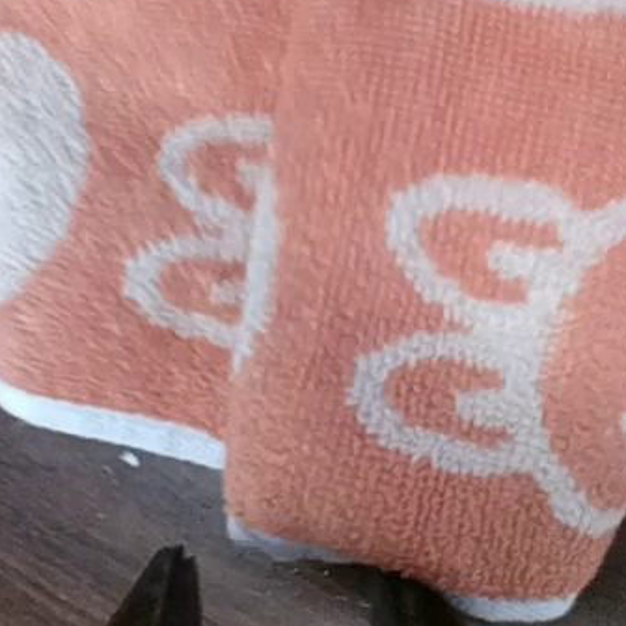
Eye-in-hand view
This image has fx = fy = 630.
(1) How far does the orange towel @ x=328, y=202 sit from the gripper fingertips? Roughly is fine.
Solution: approx 6 cm
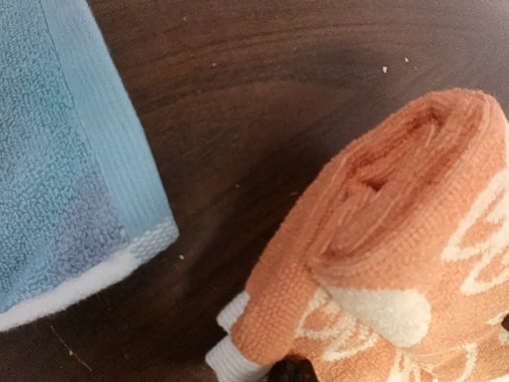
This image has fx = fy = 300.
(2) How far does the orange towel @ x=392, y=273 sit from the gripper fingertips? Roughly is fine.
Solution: approx 6 cm
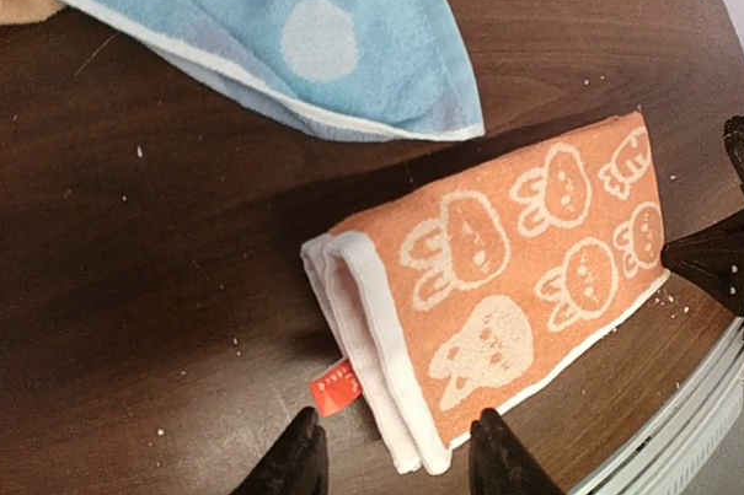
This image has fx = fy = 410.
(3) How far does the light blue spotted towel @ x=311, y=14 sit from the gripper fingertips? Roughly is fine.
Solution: approx 17 cm
